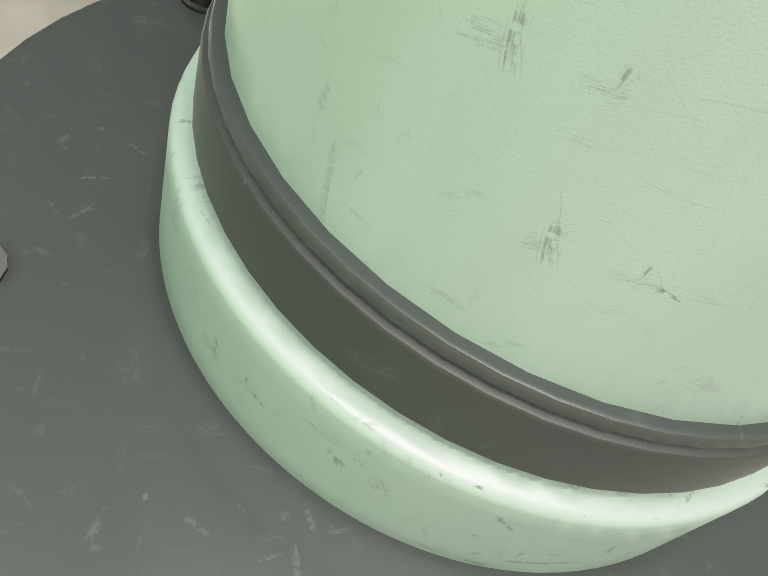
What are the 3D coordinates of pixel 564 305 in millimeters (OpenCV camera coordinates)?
(41, 4, 151)

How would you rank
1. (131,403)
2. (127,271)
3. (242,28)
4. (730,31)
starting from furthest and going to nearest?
(127,271)
(131,403)
(242,28)
(730,31)

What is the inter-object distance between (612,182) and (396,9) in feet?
0.18

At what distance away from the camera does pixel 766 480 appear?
22.9cm

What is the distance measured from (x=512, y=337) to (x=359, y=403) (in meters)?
0.05

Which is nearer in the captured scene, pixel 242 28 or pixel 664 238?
pixel 664 238

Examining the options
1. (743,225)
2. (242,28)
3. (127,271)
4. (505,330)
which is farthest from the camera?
(127,271)

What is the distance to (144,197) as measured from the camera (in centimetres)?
28.4

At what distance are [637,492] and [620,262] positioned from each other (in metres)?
0.10

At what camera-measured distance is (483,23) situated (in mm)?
121

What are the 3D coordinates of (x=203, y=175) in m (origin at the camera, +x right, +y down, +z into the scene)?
(-0.059, -0.037, 0.218)

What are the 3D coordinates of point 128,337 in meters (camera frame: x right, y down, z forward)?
(-0.093, 0.018, 0.244)

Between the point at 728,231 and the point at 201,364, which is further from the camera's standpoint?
the point at 201,364

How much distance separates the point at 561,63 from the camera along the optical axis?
0.12 metres

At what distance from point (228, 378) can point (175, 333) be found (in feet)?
0.12

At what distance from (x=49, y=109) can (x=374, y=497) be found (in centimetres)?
22.1

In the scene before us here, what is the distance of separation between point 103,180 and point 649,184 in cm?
23.2

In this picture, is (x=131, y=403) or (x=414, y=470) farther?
(x=131, y=403)

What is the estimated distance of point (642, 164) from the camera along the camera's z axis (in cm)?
12.1

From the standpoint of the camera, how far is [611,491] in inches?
8.10

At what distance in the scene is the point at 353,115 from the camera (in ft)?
0.50

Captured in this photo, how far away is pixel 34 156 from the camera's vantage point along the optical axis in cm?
27.8

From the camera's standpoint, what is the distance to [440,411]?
0.18 metres
